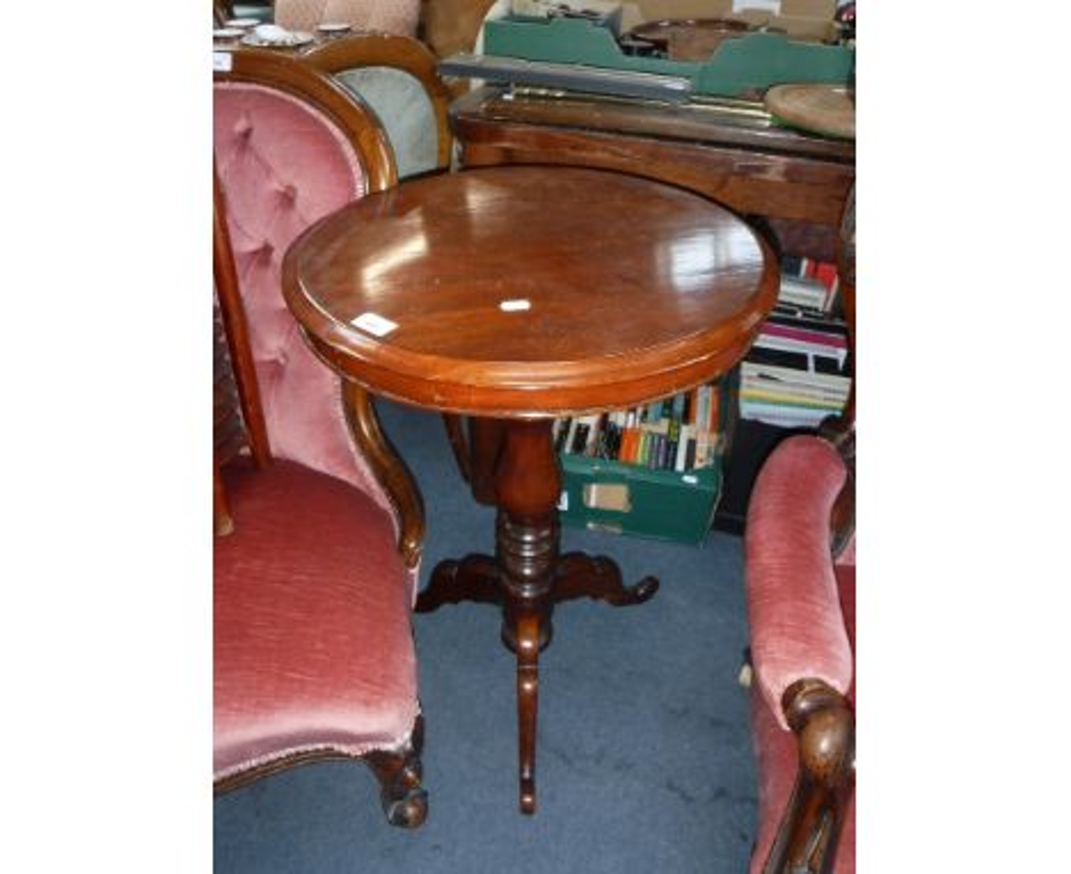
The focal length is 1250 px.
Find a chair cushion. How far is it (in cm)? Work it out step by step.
Pixel: (307, 621)
Endpoints: (298, 465), (314, 749)
Span in pixels = √((314 - 298)² + (749 - 465)²) = 284 px
True span ≈ 32.1 cm
Distance = focal length · true span / span in pixels = 1250 · 32.1 / 284 = 141.3 cm
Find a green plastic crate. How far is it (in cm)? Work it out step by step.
Pixel: (708, 76)
Endpoints: (484, 40), (850, 72)
Span in pixels = √((850 - 484)² + (72 - 40)²) = 367 px
True span ≈ 55.1 cm
Distance = focal length · true span / span in pixels = 1250 · 55.1 / 367 = 187.7 cm
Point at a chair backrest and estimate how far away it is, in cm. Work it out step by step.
Pixel: (268, 211)
Endpoints: (278, 56), (314, 467)
Span in pixels = √((314 - 278)² + (467 - 56)²) = 413 px
True span ≈ 51.5 cm
Distance = focal length · true span / span in pixels = 1250 · 51.5 / 413 = 155.9 cm
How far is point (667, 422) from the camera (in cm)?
218.0
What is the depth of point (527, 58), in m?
1.923
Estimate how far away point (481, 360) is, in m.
1.289
